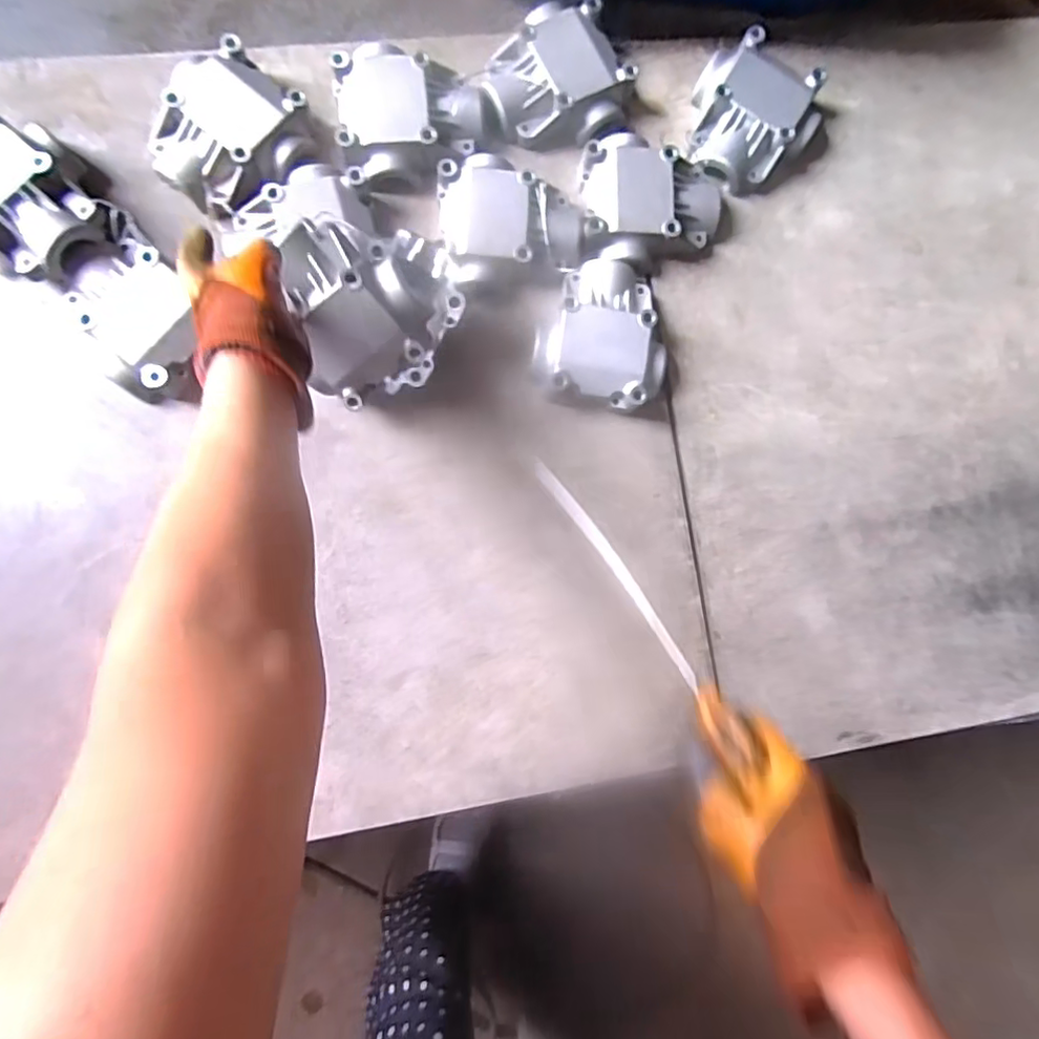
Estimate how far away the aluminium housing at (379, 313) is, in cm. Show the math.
Edge pixels: (289, 298), (465, 298)
True size ≈ 16.1 cm
Size in the image = 465 - 289 = 176 px
Focal length ≈ 620 px
Depth = focal length · true size / size in the image = 620 · 16.1 / 176 = 56.7 cm
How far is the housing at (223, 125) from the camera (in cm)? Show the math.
Edge pixels: (158, 176), (298, 90)
True size ≈ 16.4 cm
Size in the image = √((298 - 158)² + (176 - 90)²) = 164 px
Depth = focal length · true size / size in the image = 620 · 16.4 / 164 = 62.0 cm
